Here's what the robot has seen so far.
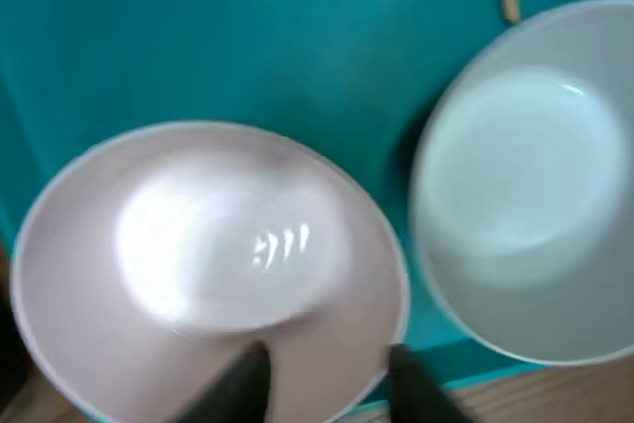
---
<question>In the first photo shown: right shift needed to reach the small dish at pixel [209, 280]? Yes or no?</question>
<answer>no</answer>
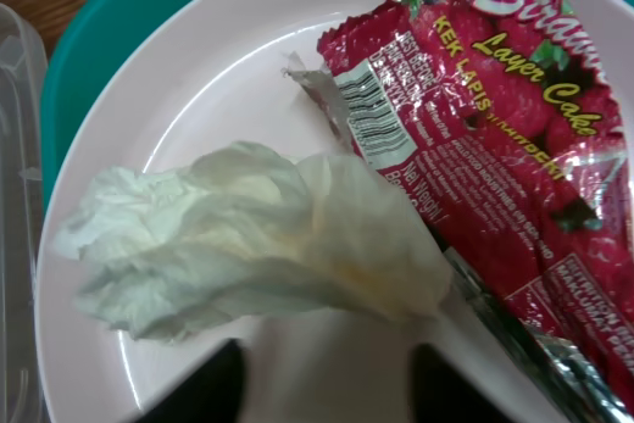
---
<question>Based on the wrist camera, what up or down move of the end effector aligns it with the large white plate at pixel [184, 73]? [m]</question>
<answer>up: 0.059 m</answer>
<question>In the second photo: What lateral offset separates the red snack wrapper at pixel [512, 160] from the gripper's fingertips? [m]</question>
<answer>right: 0.043 m</answer>
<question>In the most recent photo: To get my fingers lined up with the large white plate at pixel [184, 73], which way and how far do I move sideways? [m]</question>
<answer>left: 0.044 m</answer>
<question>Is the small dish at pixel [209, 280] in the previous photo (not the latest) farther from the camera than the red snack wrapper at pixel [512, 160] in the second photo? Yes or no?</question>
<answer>yes</answer>
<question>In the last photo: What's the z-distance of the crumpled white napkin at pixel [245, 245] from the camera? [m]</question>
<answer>0.104 m</answer>
